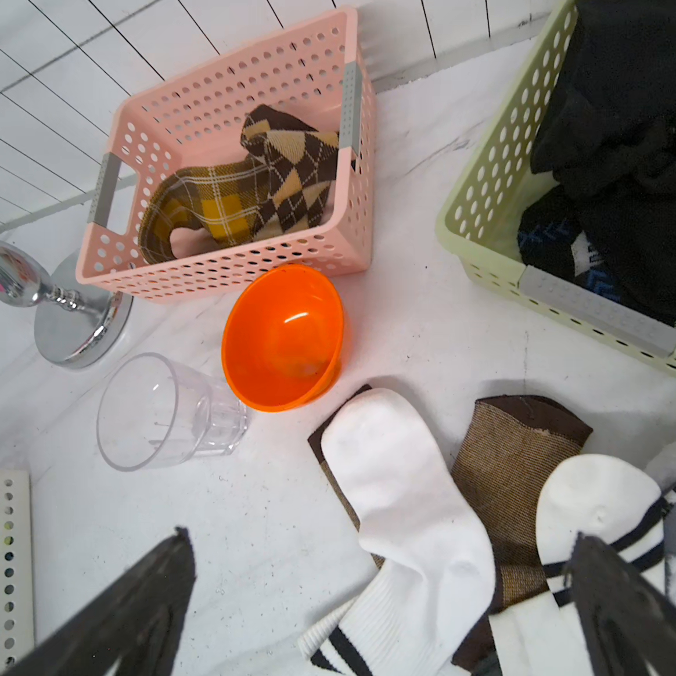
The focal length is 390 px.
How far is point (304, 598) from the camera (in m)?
0.301
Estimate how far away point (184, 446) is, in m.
0.296
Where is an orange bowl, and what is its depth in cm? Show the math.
Location: (286, 325)
Edges: (223, 338), (344, 338)
Size in pixels = 344 - 223 = 121 px
Physical size ≈ 10.0 cm
Depth = focal length × physical size / size in pixels = 390 × 10.0 / 121 = 32.2 cm
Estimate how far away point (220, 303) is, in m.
0.417
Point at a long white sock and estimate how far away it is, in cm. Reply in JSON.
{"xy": [600, 497], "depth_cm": 22.1}
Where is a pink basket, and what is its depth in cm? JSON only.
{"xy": [301, 71], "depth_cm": 39.4}
